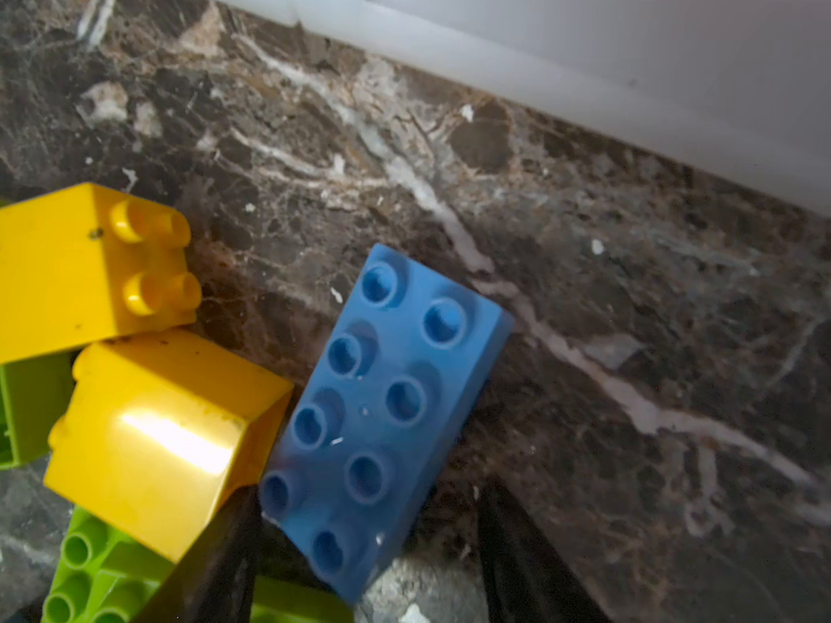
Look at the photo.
Check the distance from my fingertips to the studs-up oblong blue lego.
1.0 inches
